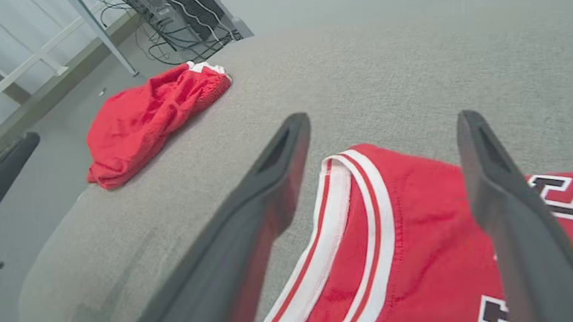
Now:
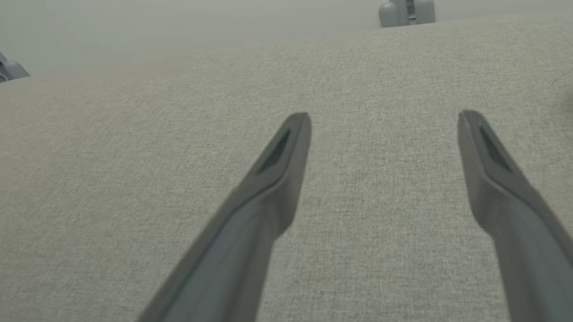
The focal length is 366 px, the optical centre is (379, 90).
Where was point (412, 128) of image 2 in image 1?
out of view
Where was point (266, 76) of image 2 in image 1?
[488, 42]
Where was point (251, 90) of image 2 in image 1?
[475, 56]
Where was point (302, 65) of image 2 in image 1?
[525, 30]
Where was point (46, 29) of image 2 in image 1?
out of view
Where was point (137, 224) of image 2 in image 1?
hidden
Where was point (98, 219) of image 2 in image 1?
hidden
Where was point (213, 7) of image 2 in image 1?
out of view
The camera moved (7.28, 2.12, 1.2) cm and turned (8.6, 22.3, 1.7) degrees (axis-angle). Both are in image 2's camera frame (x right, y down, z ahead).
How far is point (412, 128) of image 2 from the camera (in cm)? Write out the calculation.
In image 1: out of view, so can't triangulate
Estimated depth ≈ 26.9 cm
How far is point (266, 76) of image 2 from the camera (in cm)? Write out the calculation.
In image 1: (488, 42)
Lens distortion: small
With the camera's turn undone = (488, 42) rotated by (-8.6, -22.3, -1.7) degrees = (341, 98)
Shift in x = 341 - 266 = 75 px
Pixels from centre = 341 - 379 = -38 px
Depth = (focal length * move right - pixels from centre * move ahead) / shift = (366 * 7.28 - (-38) * 1.2) / 75 = (2664.48 - (-45.6)) / 75 = 2710.08 / 75 = 36.1 cm
